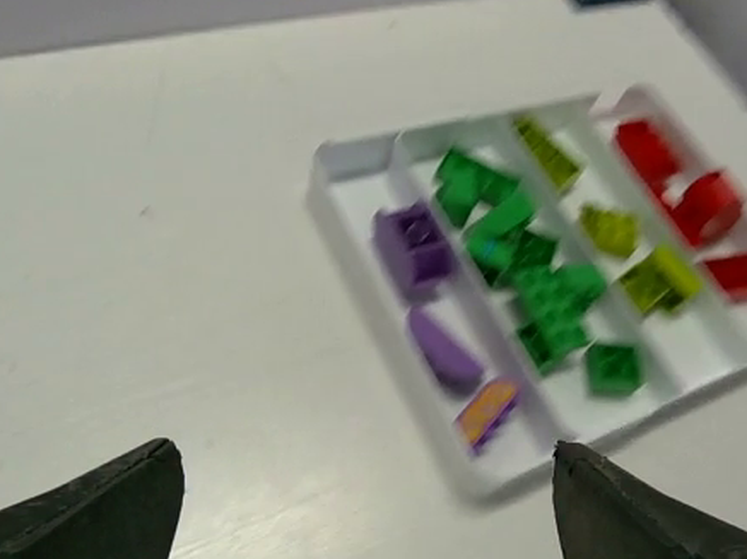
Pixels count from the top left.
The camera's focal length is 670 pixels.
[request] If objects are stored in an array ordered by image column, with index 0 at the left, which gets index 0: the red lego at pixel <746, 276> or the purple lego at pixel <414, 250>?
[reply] the purple lego
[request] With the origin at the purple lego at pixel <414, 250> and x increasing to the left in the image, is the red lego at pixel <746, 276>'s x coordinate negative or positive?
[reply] negative
